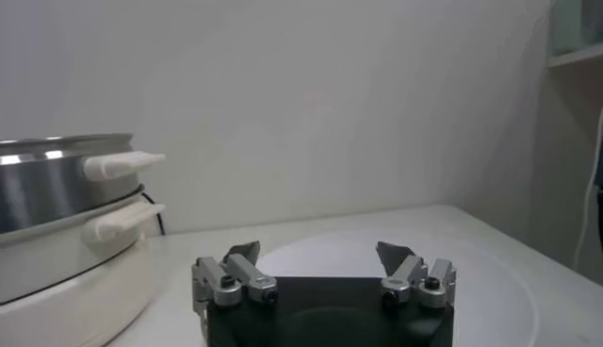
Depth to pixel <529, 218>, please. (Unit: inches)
27.2 inches.

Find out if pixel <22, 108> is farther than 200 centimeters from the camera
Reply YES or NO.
NO.

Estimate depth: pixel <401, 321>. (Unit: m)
0.131 meters.

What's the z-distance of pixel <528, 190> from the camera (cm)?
67.9 centimeters.

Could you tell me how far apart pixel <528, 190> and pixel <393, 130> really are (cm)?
33.8 centimeters.

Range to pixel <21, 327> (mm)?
261 millimeters.

